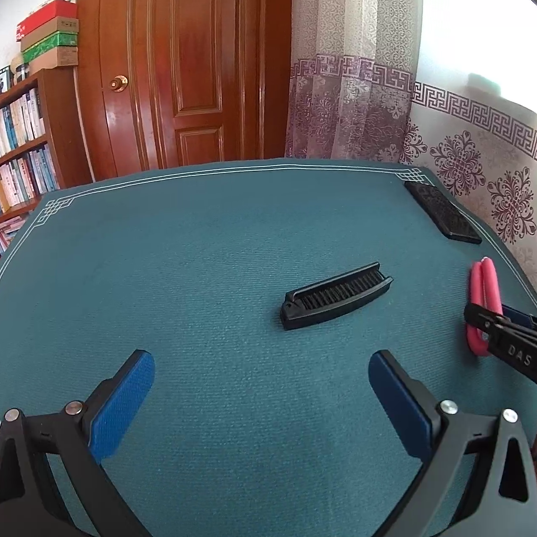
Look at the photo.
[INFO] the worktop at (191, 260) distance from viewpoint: 23.3cm
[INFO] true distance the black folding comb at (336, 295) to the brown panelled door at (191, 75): 98.6cm
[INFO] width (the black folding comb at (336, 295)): 3.0cm
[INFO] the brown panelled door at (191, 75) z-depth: 71.7cm
